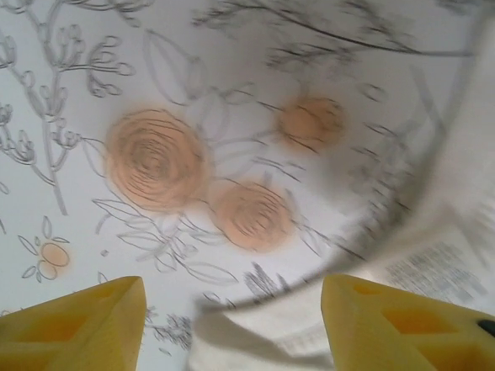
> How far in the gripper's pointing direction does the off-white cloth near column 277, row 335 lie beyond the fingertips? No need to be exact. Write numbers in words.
Two centimetres
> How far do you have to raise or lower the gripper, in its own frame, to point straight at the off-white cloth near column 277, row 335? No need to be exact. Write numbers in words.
Five centimetres down
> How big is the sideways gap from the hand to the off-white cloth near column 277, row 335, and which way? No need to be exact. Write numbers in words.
Two centimetres to the right
